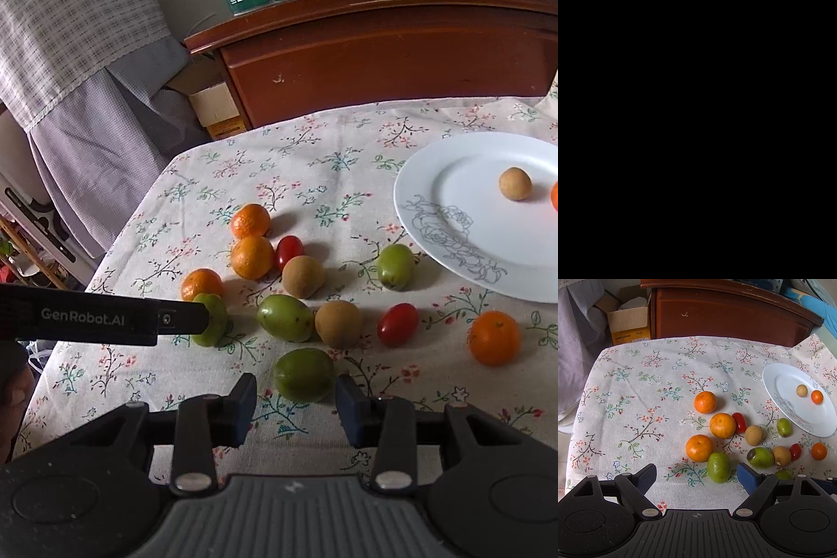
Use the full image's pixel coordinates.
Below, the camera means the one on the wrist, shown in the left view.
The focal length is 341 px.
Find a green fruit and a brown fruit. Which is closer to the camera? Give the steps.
Green fruit: at (305, 375), depth: about 17.2 cm
Brown fruit: at (515, 182), depth: about 20.9 cm
Compare the depths: 17.2 < 20.9
Closer to the camera: green fruit
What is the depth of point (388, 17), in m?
0.27
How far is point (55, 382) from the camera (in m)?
0.26
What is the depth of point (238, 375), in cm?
21.2
